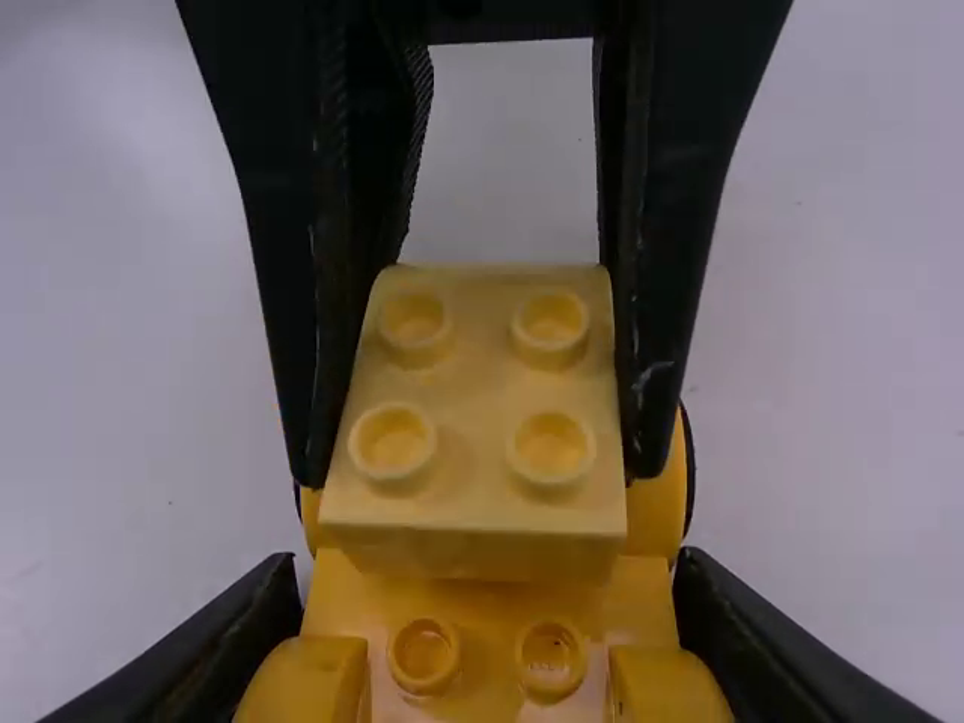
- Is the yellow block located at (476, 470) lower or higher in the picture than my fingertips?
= higher
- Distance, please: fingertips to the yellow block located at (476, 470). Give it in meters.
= 0.037
